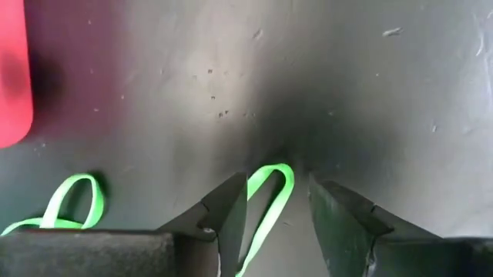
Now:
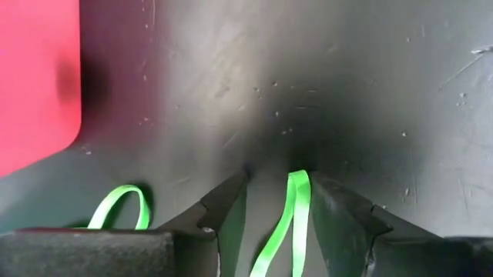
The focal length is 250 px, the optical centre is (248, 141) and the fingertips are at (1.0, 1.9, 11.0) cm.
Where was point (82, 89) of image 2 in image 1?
[34, 86]
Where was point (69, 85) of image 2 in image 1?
[17, 81]
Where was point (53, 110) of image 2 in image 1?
[2, 106]
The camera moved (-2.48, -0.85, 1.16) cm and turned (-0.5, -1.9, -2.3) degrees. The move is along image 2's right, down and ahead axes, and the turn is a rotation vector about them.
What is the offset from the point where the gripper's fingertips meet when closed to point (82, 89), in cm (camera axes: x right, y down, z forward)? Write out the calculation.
Match in image 1: (34, 86)
Lens distortion: small
Corrected for the turn = (34, 86) rotated by (0.5, 1.9, 2.3) degrees = (50, 77)
Shift in x = 50 - 82 = -32 px
Pixels from centre = 50 - 248 = -198 px
Depth = (focal length × move right - pixels from centre × move ahead) / shift = (250 × (-2.48) - (-198) × 1.16) / (-32) = (-620 - (-229.68)) / (-32) = -390.32 / (-32) = 12.2 cm
Right of the camera = (x - centre x) × depth / focal length = (82 - 248) × 12.2 / 250 = -8.1 cm
Down from the camera = (y - centre y) × depth / focal length = (89 - 141) × 12.2 / 250 = -2.5 cm
From the fingertips = (right, down, depth) - fingertips = (-8.1, -2.5, 12.2) - (1.0, 1.9, 11.0) = (-9.1, -4.4, 1.2) cm
Is that point where the fingertips would close? no
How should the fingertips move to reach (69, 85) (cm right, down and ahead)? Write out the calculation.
Match in image 1: (17, 81)
Lens distortion: small
Corrected for the turn = (17, 81) rotated by (0.5, 1.9, 2.3) degrees = (34, 72)
Shift in x = 34 - 69 = -35 px
Pixels from centre = 34 - 248 = -214 px
Depth = (focal length × move right - pixels from centre × move ahead) / shift = (250 × (-2.48) - (-214) × 1.16) / (-35) = (-620 - (-248.24)) / (-35) = -371.76 / (-35) = 10.6 cm
Right of the camera = (x - centre x) × depth / focal length = (69 - 248) × 10.6 / 250 = -7.6 cm
Down from the camera = (y - centre y) × depth / focal length = (85 - 141) × 10.6 / 250 = -2.4 cm
From the fingertips = (right, down, depth) - fingertips = (-7.6, -2.4, 10.6) - (1.0, 1.9, 11.0) = (-8.6, -4.3, -0.4) cm
Is that point where the fingertips would close? no
